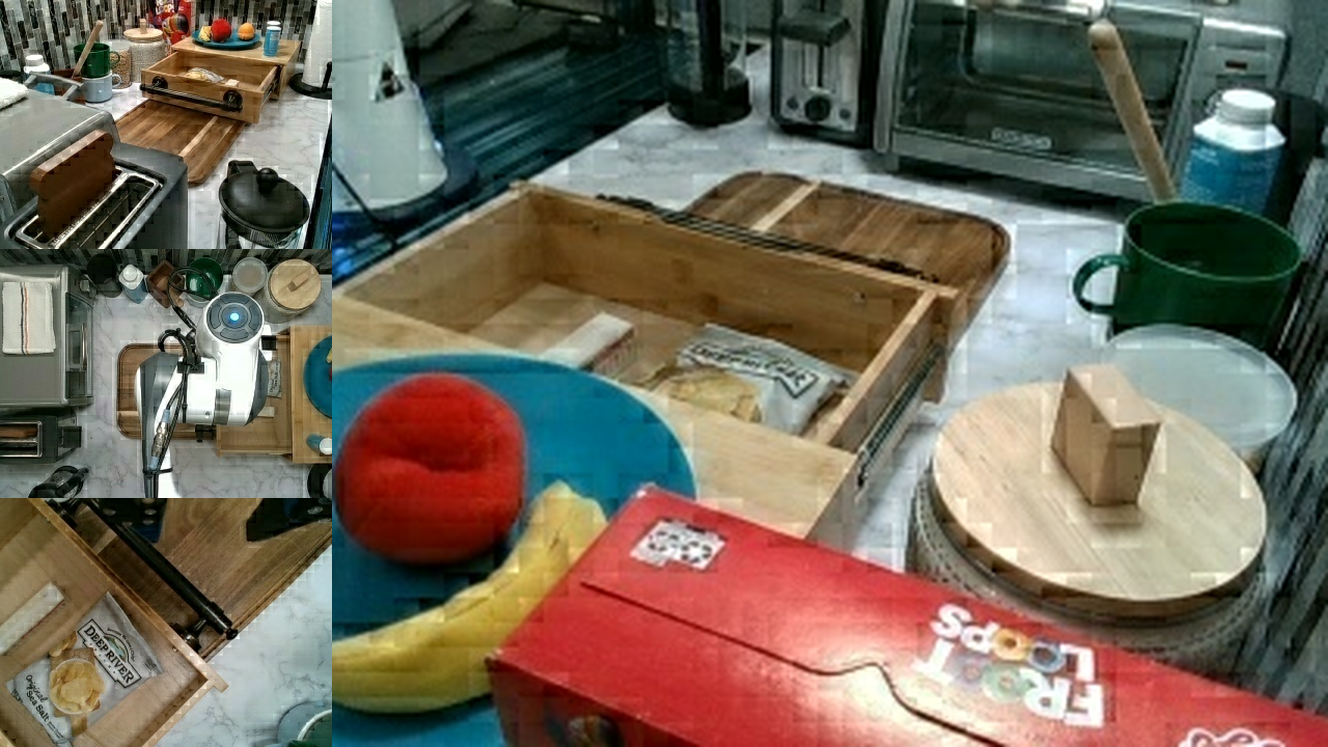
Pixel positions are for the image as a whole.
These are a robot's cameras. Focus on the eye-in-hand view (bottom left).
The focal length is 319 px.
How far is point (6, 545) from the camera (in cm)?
47.4
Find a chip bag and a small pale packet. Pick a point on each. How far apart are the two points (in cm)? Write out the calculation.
Chip bag: pixel (87, 679), depth ≈ 40.8 cm
Small pale packet: pixel (25, 618), depth ≈ 43.0 cm
Gap in the image plane ≈ 11.7 cm
Depth gap = 43.0 − 40.8 = 2.2 cm
Distance = √(gap in the image plane² + depth gap²) = √(11.7² + 2.2²) = 11.9 cm
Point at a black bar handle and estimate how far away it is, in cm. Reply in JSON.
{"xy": [165, 576], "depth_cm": 39.2}
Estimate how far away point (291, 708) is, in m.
0.450
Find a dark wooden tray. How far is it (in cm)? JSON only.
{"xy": [248, 565], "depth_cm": 45.3}
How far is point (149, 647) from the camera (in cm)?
42.7
